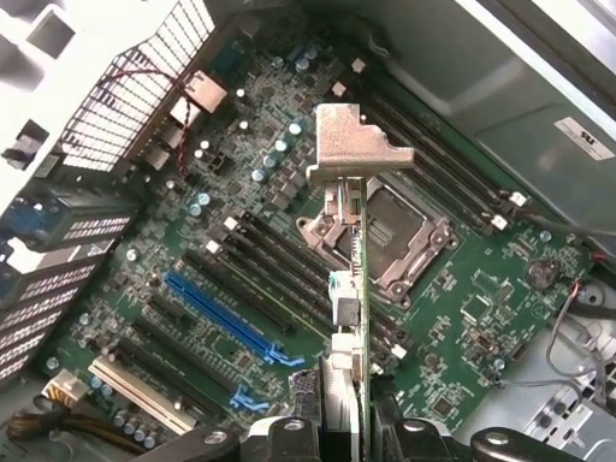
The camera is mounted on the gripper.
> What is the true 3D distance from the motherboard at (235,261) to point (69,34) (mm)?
~184mm
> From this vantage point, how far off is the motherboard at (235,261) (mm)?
~319mm
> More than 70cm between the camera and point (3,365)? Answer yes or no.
no
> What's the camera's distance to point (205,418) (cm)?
~34.5cm
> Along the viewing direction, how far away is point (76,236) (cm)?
~25.9cm
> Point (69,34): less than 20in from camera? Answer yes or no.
yes
